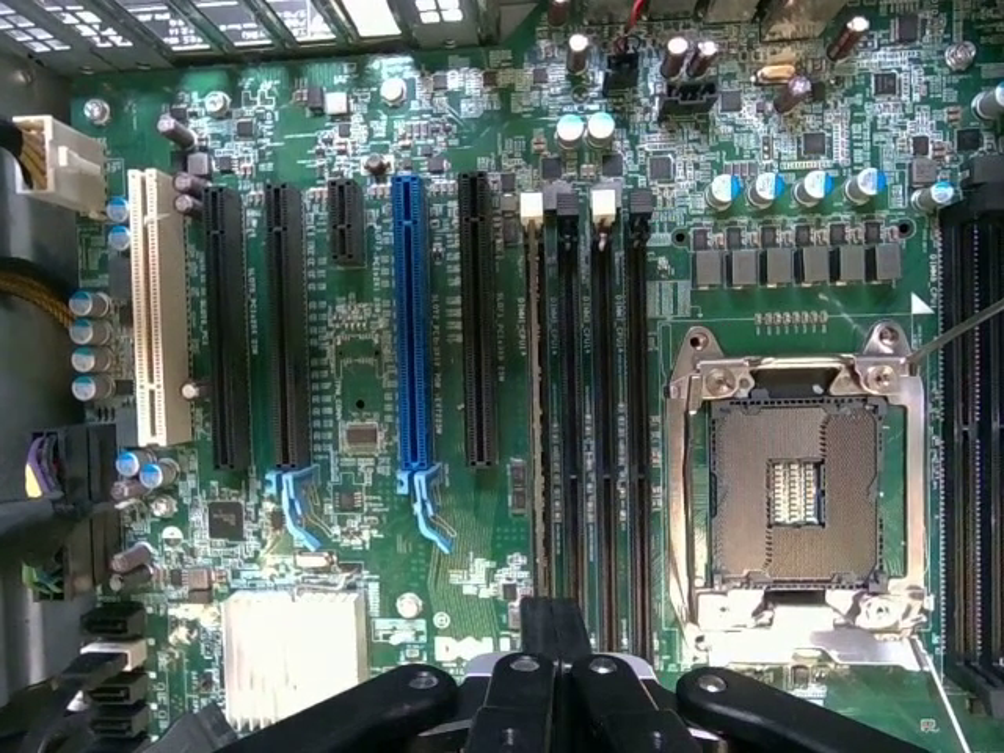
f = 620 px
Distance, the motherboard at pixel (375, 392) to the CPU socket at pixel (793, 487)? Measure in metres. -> 0.134 m
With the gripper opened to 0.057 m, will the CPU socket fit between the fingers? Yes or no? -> No
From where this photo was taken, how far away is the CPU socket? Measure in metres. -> 0.189 m
